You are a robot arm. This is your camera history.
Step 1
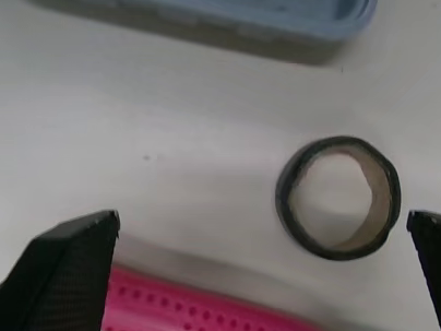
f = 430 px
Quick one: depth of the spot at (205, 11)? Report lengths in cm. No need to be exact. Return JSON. {"result_cm": 12}
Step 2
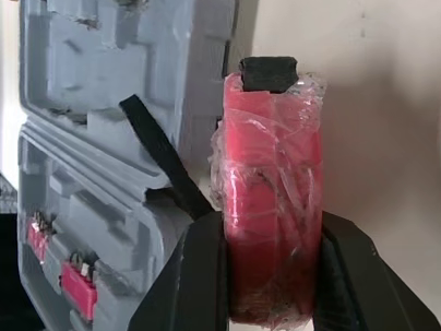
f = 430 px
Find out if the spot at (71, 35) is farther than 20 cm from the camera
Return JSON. {"result": true}
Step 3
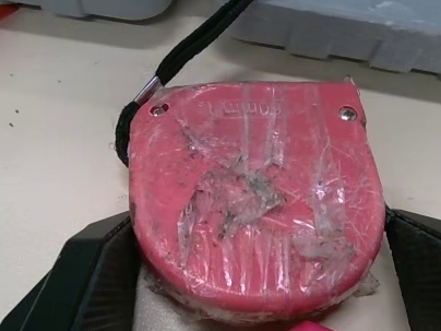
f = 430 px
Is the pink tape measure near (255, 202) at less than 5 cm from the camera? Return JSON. {"result": false}
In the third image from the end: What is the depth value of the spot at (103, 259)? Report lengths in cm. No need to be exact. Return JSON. {"result_cm": 9}
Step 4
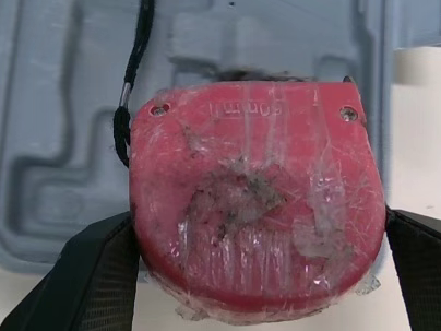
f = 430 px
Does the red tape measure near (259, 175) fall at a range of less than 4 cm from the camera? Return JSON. {"result": false}
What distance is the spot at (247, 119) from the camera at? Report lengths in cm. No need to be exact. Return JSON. {"result_cm": 9}
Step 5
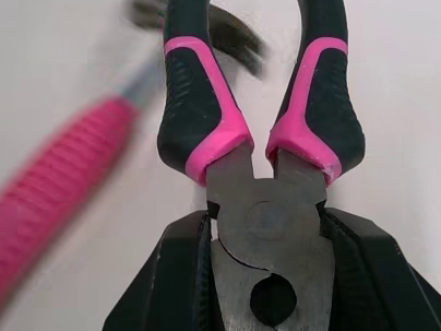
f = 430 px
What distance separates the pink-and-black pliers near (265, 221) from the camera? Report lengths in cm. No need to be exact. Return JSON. {"result_cm": 8}
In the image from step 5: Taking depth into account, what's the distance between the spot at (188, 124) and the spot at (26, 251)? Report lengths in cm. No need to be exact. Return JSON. {"result_cm": 6}
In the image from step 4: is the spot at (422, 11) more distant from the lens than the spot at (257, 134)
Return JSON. {"result": true}
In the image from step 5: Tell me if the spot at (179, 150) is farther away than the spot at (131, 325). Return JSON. {"result": true}
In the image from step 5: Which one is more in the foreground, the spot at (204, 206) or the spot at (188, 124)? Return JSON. {"result": "spot at (188, 124)"}
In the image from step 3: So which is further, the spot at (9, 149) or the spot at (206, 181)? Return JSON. {"result": "spot at (9, 149)"}
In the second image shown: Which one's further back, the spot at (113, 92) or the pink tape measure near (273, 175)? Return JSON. {"result": "spot at (113, 92)"}
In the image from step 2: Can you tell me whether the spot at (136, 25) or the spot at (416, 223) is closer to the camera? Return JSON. {"result": "spot at (416, 223)"}
